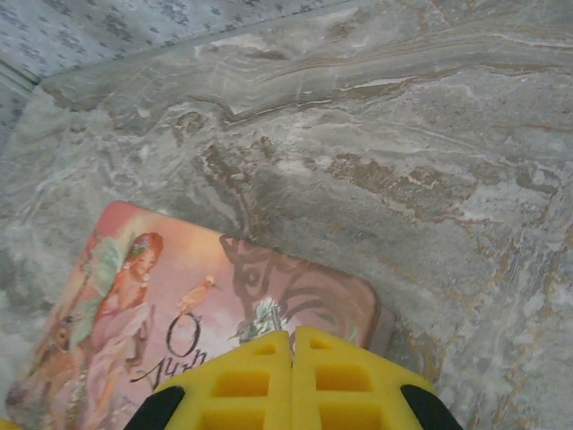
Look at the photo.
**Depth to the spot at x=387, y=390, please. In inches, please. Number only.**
2.4

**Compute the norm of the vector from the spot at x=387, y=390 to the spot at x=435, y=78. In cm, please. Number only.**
31.3

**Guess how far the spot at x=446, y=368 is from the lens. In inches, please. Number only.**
9.0

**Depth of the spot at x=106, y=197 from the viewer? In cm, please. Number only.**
44.3

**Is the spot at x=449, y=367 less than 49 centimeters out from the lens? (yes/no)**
yes

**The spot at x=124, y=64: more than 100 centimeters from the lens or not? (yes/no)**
no

